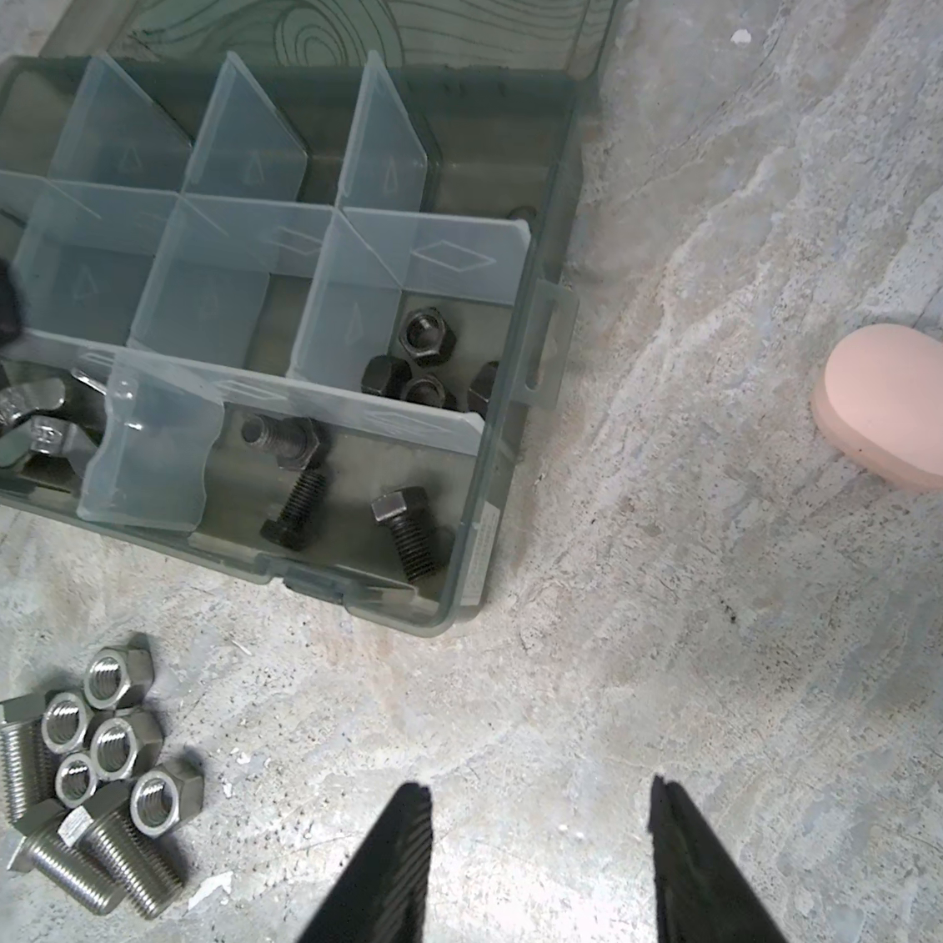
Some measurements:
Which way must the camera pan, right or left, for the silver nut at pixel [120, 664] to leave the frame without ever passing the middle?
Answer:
right
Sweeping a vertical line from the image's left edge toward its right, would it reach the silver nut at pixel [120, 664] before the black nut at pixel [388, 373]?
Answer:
yes
